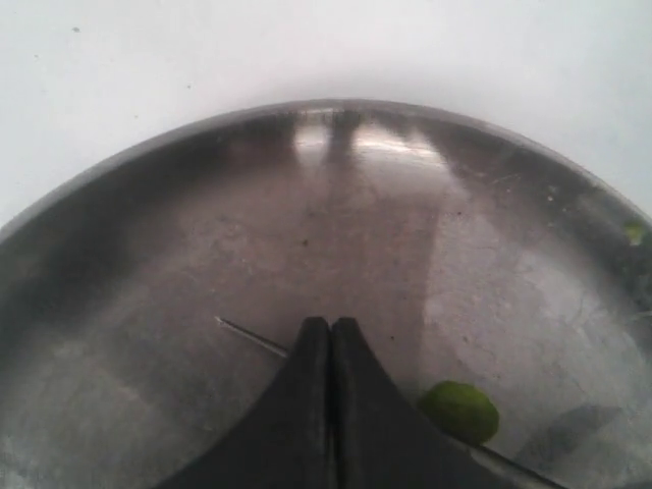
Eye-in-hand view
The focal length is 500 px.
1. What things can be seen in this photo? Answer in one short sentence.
A round metal dish, a small round green item, a bit of green near the right edge, a thin rod, dark gripper fingers and a pale surface are in view.
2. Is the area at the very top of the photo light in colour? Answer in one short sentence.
Yes, it is light in colour.
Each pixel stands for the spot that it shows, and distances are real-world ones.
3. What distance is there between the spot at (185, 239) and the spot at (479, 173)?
9.8 cm.
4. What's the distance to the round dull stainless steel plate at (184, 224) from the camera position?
15.4 cm.
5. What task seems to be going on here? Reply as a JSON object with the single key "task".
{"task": "picking up or spearing a small green item on a metal dish"}
